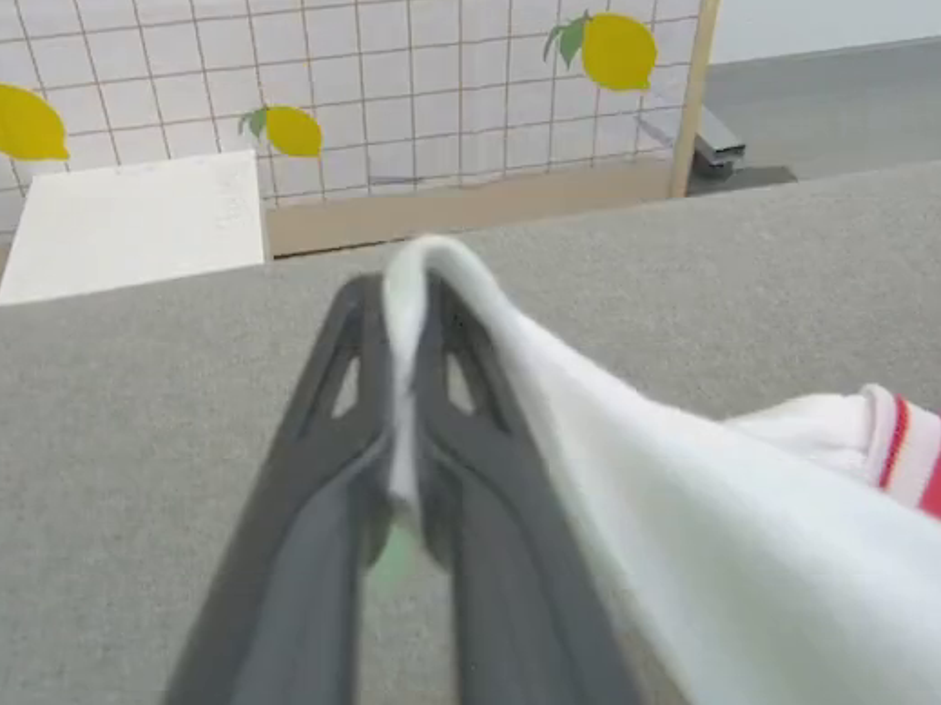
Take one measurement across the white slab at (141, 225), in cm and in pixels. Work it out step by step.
True span ≈ 21.9 cm
Edges: (15, 241), (261, 210)
Apparent span = √((261 - 15)² + (241 - 210)²) = 248 px
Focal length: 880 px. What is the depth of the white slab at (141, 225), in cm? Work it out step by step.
Depth = focal length × true span / apparent span = 880 × 21.9 / 248 = 77.7 cm
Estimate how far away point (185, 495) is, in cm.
28.1
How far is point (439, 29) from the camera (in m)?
0.826
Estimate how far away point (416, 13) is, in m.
0.813
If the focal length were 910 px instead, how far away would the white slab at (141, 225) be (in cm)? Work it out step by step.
Depth = focal length × true span / apparent span = 910 × 21.9 / 248 = 80.4 cm
